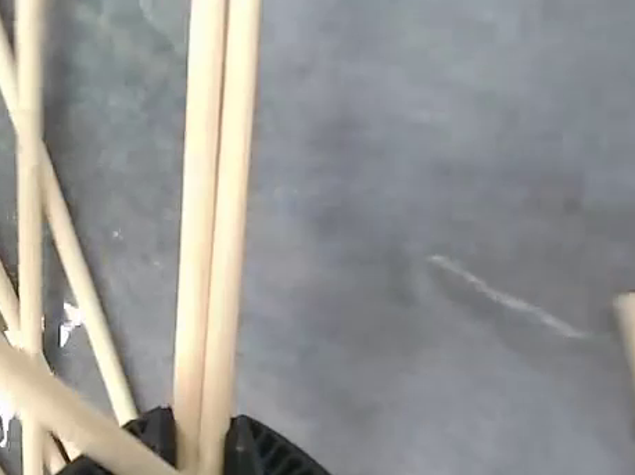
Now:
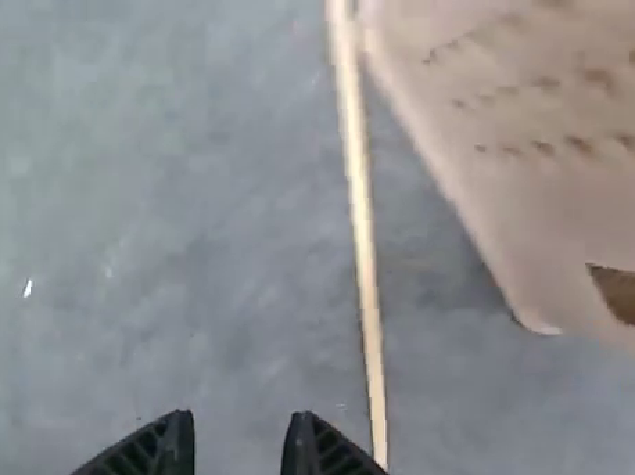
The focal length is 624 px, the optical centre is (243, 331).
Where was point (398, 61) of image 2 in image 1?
out of view
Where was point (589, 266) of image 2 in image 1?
out of view
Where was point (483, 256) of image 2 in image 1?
out of view
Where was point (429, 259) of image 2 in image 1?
out of view
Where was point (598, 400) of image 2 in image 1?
out of view
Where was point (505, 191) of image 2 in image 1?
out of view
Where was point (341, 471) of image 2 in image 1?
on the gripper
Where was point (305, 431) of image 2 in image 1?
on the gripper
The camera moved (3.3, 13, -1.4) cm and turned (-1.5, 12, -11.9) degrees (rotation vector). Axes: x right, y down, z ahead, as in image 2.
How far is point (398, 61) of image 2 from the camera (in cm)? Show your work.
Match in image 1: out of view, so can't triangulate
Depth ≈ 20.0 cm
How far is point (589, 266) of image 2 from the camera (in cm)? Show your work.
Match in image 1: out of view, so can't triangulate
Depth ≈ 17.2 cm
